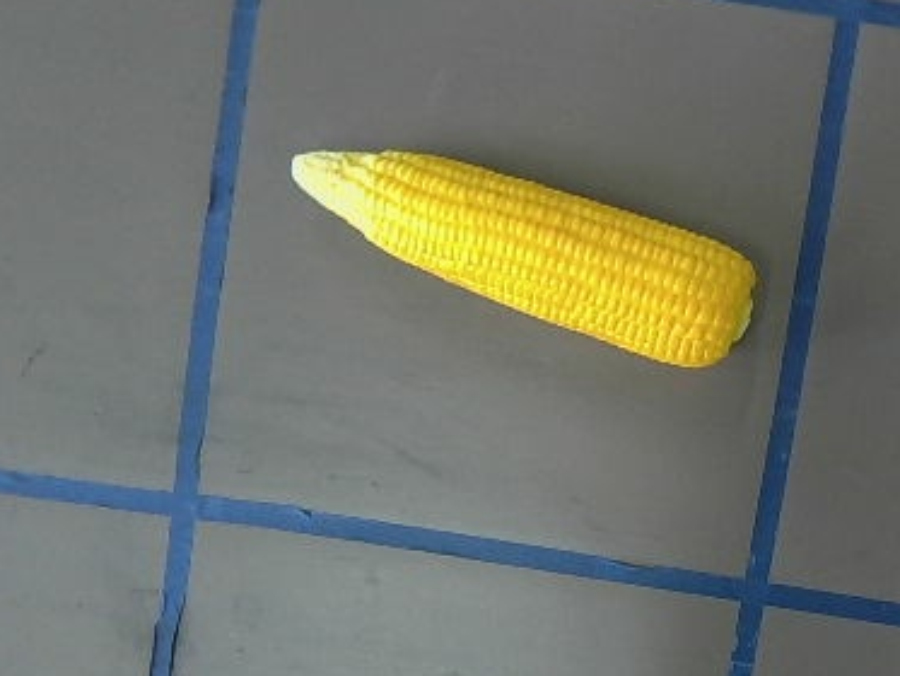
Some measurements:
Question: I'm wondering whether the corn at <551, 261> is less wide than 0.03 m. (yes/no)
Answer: No

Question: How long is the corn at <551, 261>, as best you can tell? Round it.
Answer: 18 cm

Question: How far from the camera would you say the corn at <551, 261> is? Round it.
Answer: 41 cm

